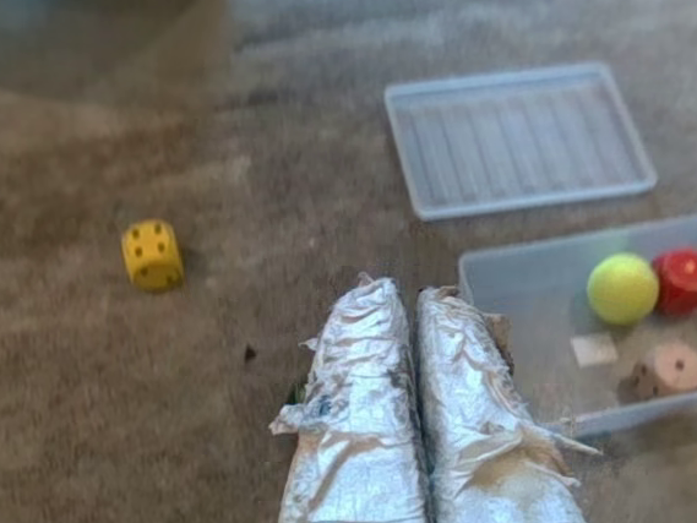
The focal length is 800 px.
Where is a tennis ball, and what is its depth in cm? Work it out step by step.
Location: (622, 282)
Edges: (591, 305), (654, 274)
Apparent size = √((654 - 591)² + (305 - 274)²) = 70 px
Real size ≈ 6.4 cm
Depth = focal length · real size / apparent size = 800 · 6.4 / 70 = 73.1 cm
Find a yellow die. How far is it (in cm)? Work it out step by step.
Location: (154, 263)
Edges: (143, 221), (161, 290)
Apparent size = √((161 - 143)² + (290 - 221)²) = 71 px
Real size ≈ 6.8 cm
Depth = focal length · real size / apparent size = 800 · 6.8 / 71 = 76.6 cm
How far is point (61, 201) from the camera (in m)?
0.843
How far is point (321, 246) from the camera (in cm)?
82.2
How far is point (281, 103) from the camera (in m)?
0.907
